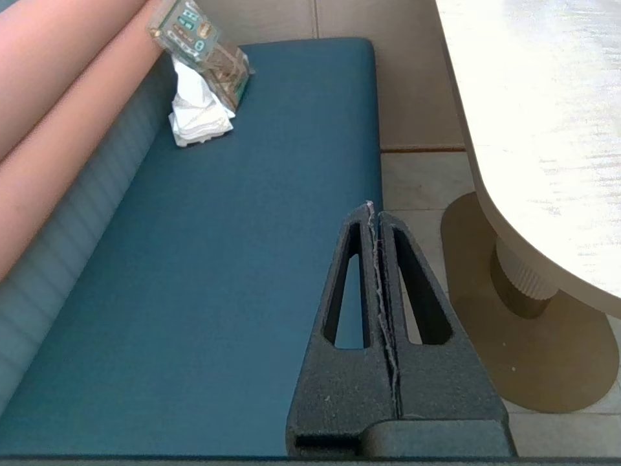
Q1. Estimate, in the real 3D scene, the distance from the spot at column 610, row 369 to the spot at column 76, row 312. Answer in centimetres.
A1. Close to 111.4 cm.

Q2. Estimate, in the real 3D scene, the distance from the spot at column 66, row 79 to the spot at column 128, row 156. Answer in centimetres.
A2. Close to 22.1 cm.

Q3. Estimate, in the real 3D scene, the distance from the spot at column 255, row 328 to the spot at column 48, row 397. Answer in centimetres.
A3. Close to 27.3 cm.

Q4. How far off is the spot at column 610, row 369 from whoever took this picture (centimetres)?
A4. About 94.7 cm from the camera.

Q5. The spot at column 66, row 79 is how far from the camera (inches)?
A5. I'd say 25.6 in.

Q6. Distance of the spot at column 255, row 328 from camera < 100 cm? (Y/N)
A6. Y.

